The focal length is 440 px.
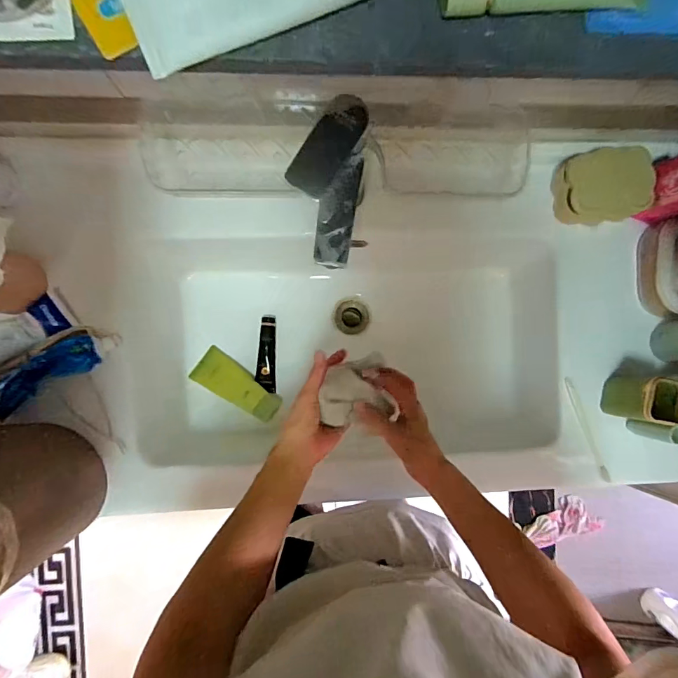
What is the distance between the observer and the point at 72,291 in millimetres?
634

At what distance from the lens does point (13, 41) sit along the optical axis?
0.311 meters

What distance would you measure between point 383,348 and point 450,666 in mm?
604

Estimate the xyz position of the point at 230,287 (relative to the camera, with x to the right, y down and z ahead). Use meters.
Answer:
(-0.172, -0.080, 0.758)

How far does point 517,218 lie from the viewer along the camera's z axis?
653 mm

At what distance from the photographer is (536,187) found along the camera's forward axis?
624 mm

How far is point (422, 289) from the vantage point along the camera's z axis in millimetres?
775

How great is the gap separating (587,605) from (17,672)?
1.529 meters

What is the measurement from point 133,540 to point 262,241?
3.989 feet

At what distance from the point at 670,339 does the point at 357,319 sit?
480 millimetres

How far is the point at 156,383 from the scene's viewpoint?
0.691 meters

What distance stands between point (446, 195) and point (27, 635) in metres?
1.580

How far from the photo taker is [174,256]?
70.5cm

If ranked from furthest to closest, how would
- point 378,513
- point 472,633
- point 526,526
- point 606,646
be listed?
1. point 526,526
2. point 378,513
3. point 606,646
4. point 472,633

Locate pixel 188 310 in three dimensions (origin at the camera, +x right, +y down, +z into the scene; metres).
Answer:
(-0.235, -0.039, 0.741)

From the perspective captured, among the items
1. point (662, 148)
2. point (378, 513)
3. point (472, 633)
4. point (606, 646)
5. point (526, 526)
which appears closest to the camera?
point (472, 633)

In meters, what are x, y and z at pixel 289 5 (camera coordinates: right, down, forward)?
(-0.026, -0.196, 0.292)

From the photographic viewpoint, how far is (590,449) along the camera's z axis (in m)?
0.601

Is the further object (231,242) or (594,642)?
(231,242)

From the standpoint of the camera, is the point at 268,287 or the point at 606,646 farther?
the point at 268,287

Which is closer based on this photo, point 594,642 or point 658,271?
point 594,642

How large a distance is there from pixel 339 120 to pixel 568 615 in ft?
1.696

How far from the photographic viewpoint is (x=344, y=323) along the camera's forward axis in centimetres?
78.6
